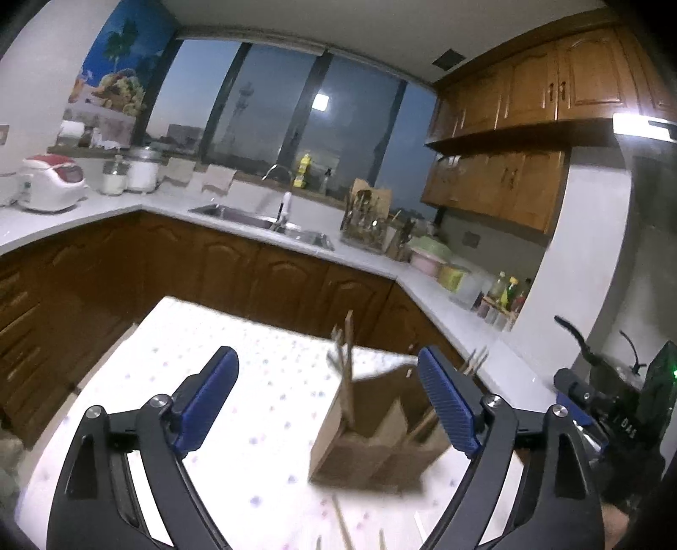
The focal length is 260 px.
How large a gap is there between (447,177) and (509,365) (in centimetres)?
130.1

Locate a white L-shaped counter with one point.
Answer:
(105, 207)

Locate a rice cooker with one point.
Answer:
(52,182)

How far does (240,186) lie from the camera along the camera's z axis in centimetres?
164.0

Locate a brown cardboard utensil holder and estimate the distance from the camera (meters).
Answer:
[372, 440], 0.237 meters

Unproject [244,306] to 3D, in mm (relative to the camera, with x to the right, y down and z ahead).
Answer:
(-434, 149, 1341)

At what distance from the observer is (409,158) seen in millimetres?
1827

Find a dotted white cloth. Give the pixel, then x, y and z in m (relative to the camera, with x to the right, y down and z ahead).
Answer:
(253, 381), at (-0.125, 0.179, 0.415)

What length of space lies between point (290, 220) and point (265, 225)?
0.241m

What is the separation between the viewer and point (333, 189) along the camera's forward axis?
184.7 cm

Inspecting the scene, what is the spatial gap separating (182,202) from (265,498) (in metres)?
1.585

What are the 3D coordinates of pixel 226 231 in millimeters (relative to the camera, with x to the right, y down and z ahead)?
(-487, -227, 1200)

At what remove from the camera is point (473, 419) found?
0.208ft

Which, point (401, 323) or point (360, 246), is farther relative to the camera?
point (360, 246)

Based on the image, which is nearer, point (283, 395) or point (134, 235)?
point (283, 395)

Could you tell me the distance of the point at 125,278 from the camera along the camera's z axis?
44.63 inches

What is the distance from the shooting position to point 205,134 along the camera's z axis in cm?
163.6

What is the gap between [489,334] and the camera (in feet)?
2.906

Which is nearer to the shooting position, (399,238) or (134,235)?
(134,235)

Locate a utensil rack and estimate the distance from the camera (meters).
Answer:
(368, 220), 1.595 meters

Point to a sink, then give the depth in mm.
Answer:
[262,220], 1591 mm

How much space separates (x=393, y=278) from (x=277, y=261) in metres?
0.607

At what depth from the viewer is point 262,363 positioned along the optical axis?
0.469 m
